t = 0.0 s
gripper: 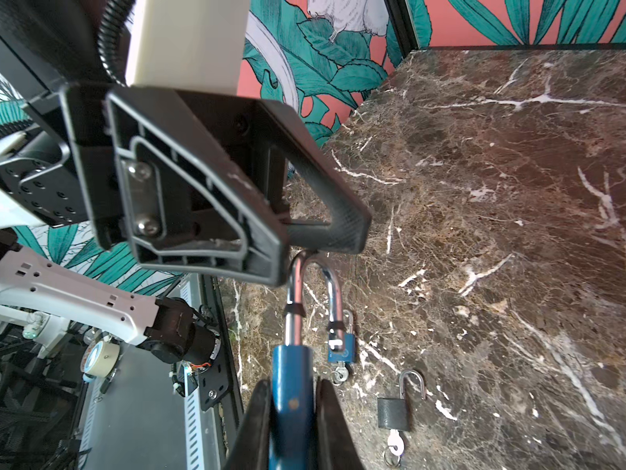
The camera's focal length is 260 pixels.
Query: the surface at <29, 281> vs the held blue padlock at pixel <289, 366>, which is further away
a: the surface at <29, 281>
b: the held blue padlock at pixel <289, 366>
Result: a
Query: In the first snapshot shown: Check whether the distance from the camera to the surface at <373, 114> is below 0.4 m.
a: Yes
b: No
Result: b
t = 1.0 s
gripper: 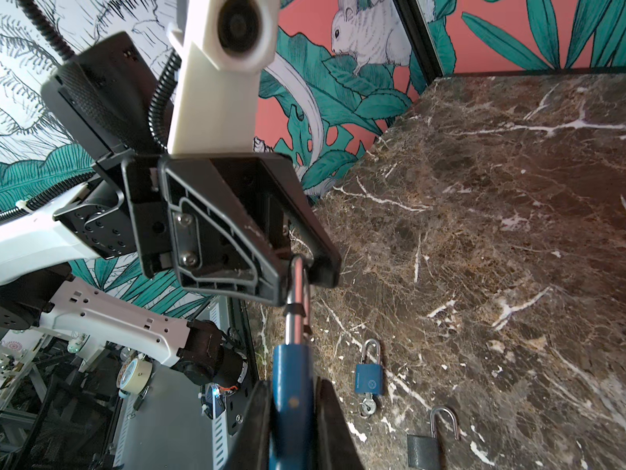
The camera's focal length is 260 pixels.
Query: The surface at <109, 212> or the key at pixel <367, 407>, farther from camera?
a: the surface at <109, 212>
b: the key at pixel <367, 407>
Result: b
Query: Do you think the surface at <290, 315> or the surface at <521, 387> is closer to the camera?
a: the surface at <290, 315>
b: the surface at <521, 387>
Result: a
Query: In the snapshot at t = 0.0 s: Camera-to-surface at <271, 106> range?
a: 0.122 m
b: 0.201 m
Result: a
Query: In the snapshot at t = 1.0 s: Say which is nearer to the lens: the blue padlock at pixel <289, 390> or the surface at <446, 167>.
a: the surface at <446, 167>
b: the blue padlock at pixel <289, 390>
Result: b
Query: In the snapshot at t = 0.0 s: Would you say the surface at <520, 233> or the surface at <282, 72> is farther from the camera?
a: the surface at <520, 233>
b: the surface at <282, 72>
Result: b
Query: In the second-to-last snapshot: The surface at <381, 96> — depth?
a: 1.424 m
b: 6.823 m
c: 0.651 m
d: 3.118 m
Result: c
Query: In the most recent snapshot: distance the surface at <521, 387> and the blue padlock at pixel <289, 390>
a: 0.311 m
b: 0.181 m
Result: a
